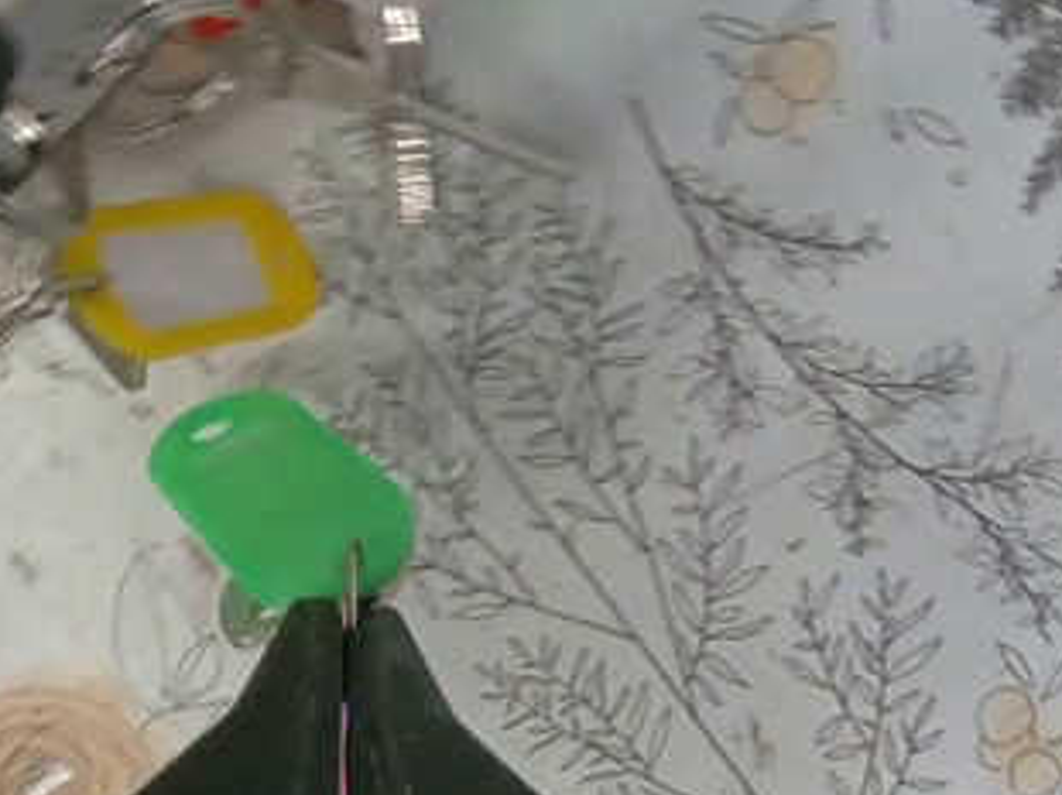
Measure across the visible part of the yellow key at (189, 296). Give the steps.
True size ≈ 1.9 cm
Edge pixels: (177, 200), (197, 349)
Apparent size = √((197 - 177)² + (349 - 200)²) = 150 px
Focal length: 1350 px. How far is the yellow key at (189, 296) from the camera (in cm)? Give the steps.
Distance = focal length · true size / apparent size = 1350 · 1.9 / 150 = 17.1 cm
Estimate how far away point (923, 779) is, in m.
0.21
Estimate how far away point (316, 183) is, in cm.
20.5
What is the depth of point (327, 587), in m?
0.14
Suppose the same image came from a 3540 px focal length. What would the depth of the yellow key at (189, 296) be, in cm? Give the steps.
Distance = focal length · true size / apparent size = 3540 · 1.9 / 150 = 44.8 cm
